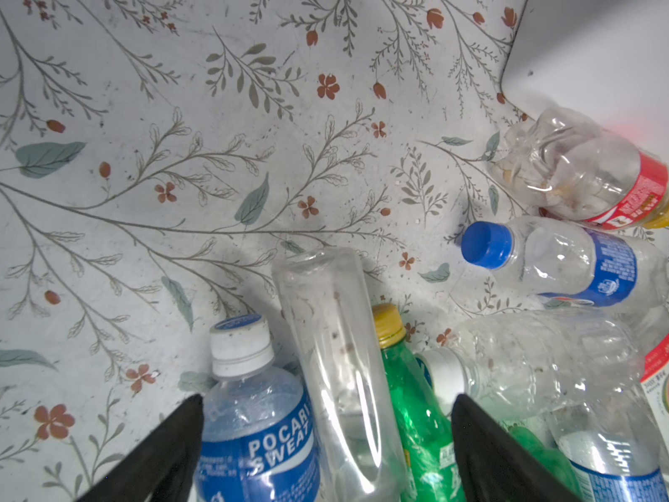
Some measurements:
Lining my fingers up with the blue label at column 611, row 286 takes a sideways move of 0.20 meters to the right.
To point straight at the green bottle at column 424, row 426, the robot's hand shifts in its camera picture down.
The move that takes the tool tip to the blue-capped bottle at column 260, row 462, in its own frame, is 0.03 meters to the left, 0.05 meters down and 0.01 meters forward.
The remaining forward travel before the fingers are even with the green bottle at column 424, row 426 is 0.03 meters.
The remaining forward travel before the fingers are even with the blue label at column 611, row 286 is 0.10 meters.
